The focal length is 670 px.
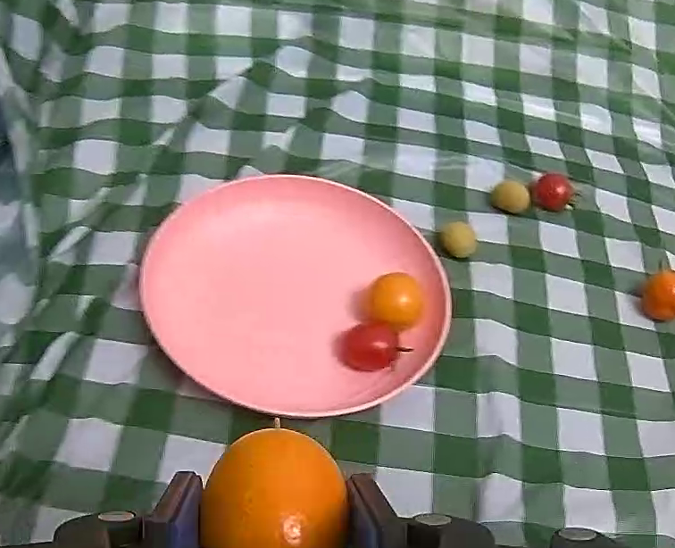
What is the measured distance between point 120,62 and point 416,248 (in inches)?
12.50

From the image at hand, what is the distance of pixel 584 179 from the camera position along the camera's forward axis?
56.5 cm

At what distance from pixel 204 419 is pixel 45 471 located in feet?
0.321

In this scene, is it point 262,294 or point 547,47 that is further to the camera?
point 547,47

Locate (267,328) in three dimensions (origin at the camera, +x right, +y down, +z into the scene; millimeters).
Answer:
(-44, 35, 419)

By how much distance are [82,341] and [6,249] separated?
0.089 m

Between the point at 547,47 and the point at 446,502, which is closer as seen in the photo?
the point at 446,502

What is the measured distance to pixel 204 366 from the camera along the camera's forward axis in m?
0.388

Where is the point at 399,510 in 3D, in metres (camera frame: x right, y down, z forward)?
(0.036, 0.131, 0.354)

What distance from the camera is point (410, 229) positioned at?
46.6cm

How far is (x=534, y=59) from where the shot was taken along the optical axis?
63.4cm

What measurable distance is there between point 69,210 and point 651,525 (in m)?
0.449

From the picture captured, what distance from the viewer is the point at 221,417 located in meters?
0.376

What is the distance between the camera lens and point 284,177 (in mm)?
480

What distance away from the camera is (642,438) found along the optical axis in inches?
15.71

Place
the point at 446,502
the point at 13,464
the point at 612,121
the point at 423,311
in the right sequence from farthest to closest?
1. the point at 612,121
2. the point at 423,311
3. the point at 446,502
4. the point at 13,464

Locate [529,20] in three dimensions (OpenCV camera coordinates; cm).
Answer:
(20.1, -26.1, 62.9)

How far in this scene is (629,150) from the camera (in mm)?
604

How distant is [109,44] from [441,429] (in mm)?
440

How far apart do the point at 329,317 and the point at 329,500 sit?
0.306m

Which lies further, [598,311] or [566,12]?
[566,12]

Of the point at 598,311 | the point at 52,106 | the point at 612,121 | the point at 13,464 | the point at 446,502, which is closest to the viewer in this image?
the point at 13,464

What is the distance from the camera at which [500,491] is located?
362 mm
